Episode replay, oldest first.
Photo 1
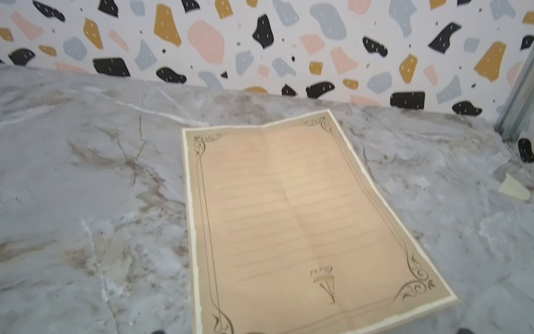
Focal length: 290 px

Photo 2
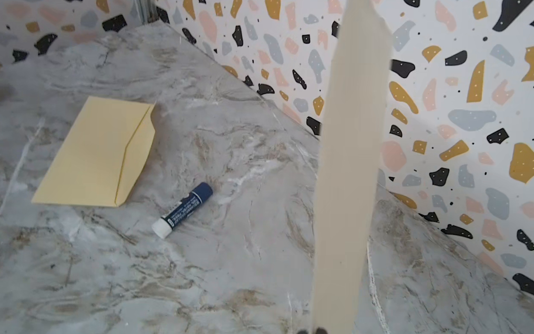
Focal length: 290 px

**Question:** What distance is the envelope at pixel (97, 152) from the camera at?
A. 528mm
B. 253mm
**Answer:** A.

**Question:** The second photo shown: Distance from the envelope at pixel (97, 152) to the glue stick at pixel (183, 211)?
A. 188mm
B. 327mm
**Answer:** A.

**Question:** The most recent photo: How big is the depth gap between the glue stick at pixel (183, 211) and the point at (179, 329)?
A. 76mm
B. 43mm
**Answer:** A.

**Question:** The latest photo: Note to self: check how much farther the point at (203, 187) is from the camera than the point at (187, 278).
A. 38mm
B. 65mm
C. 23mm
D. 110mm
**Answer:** B.

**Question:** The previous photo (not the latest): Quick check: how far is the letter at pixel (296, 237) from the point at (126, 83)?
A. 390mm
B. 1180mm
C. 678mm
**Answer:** A.

